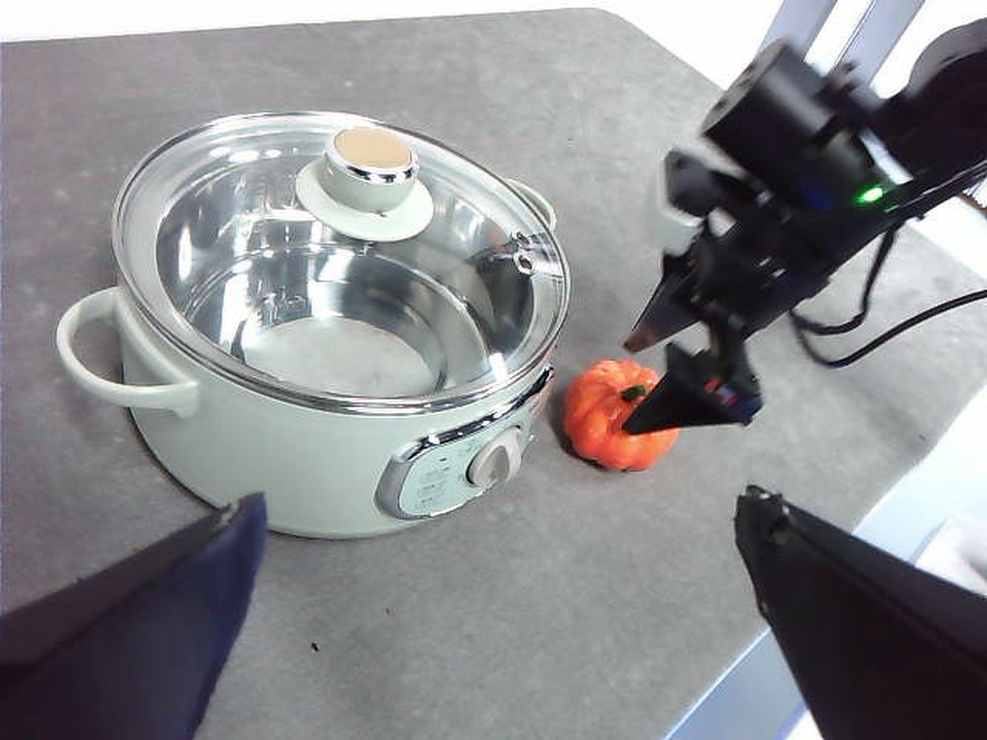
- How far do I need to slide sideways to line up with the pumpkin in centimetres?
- 7.5 cm right
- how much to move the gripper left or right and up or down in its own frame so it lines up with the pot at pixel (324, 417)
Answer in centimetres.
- 8.2 cm left; 6.0 cm down
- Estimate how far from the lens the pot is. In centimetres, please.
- 32.0 cm
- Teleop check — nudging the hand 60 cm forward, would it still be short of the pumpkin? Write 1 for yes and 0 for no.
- 0
